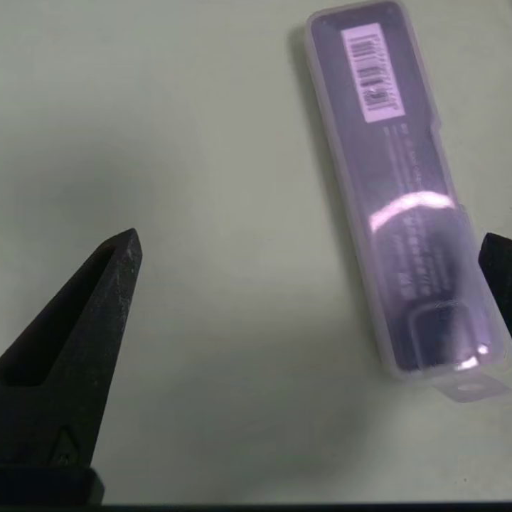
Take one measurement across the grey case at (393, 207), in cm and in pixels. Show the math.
Actual size: about 3.5 cm
Opposite edges: (347, 219), (455, 192)
Apparent size = sqrt((455 - 347)^2 + (219 - 192)^2) = 111 px
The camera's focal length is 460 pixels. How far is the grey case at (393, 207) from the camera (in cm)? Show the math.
Distance from the camera = focal length * actual size / apparent size = 460 * 3.5 / 111 = 14.5 cm
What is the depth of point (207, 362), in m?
0.153
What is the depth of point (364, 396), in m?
0.151
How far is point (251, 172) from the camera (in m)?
0.163
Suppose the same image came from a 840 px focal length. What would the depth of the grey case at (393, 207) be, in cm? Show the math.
Distance from the camera = focal length * actual size / apparent size = 840 * 3.5 / 111 = 26.5 cm
